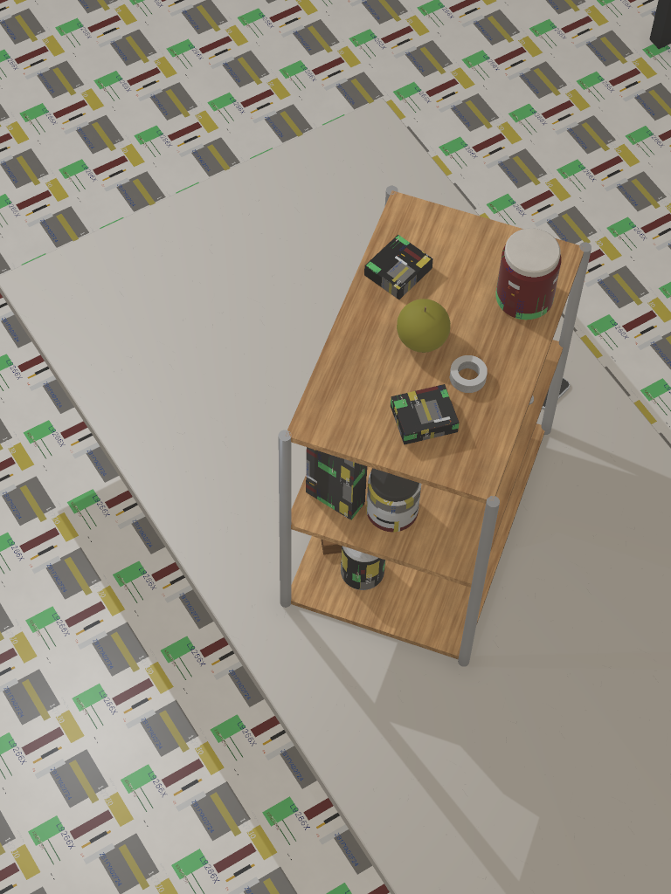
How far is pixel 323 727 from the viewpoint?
10.215 feet

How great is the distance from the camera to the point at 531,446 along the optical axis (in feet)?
11.091

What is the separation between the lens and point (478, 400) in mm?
2805

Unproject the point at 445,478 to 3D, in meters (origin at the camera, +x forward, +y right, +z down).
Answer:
(2.736, 0.156, 0.045)

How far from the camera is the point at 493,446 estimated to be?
2.765 metres

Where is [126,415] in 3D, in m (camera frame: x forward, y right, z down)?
(3.412, -0.371, -0.056)

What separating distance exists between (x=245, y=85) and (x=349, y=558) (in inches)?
75.61

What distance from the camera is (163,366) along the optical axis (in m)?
3.467

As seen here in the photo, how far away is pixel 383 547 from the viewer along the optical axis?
9.756 feet

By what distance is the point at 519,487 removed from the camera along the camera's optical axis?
3.337 meters

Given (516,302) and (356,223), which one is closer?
(516,302)

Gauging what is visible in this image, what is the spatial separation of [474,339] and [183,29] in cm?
222.1

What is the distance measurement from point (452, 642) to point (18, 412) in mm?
1424

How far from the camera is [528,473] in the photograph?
3.352 m

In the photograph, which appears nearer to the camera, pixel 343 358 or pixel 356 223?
pixel 343 358

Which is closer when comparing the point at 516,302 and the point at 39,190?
the point at 516,302

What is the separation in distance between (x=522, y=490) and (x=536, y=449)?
0.088m
